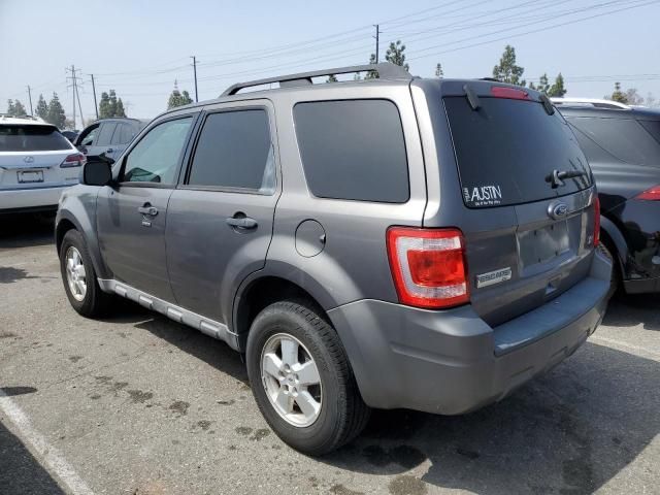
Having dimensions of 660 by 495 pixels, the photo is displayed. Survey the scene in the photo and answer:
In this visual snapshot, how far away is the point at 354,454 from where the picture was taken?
283 cm

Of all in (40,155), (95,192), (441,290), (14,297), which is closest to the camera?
(441,290)

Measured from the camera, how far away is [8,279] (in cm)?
616

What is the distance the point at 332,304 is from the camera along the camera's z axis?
96.9 inches

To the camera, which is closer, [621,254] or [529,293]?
[529,293]

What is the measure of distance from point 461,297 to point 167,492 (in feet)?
5.33

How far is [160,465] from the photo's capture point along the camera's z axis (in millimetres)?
2734

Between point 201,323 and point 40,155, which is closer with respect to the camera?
point 201,323

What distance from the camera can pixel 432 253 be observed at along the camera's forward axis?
7.30ft

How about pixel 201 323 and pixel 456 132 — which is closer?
pixel 456 132

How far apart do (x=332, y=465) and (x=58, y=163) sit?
7178mm

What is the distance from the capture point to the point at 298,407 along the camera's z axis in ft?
9.42

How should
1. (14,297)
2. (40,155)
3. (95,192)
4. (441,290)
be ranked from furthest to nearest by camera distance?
(40,155), (14,297), (95,192), (441,290)

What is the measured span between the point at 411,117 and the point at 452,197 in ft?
1.30

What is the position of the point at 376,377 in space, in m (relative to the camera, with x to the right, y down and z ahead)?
(0.21, 0.57, 2.39)

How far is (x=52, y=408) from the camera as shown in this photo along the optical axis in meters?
3.30

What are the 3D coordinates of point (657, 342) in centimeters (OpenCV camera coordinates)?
(257, 75, 428)

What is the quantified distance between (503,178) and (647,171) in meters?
2.67

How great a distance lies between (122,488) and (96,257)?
232cm

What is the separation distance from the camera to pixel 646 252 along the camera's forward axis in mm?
4414

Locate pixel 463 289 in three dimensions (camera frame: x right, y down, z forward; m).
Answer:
(0.56, 0.17, 2.27)

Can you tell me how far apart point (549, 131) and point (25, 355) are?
395cm

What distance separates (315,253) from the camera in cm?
255
